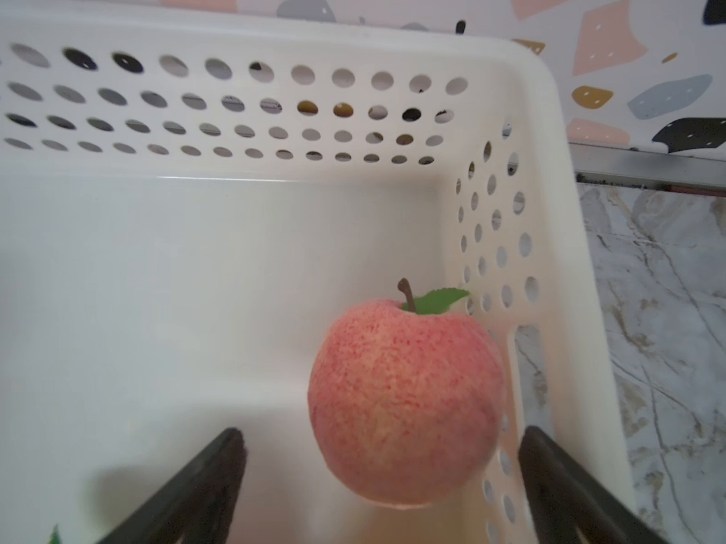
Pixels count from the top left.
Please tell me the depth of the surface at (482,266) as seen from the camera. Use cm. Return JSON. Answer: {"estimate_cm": 13.4}
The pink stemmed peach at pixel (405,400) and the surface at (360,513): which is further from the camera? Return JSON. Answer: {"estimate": "surface at (360,513)"}
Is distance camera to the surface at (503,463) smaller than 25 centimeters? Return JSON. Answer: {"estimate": true}
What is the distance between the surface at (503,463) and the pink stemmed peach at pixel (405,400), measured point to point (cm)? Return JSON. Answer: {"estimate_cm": 6.4}
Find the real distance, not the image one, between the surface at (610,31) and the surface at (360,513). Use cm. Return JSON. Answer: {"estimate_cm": 24.8}
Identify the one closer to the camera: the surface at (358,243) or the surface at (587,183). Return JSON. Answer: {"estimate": "surface at (358,243)"}
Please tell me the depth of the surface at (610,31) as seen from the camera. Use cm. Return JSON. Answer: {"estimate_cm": 14.4}
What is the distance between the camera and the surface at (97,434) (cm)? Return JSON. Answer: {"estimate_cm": 14.2}
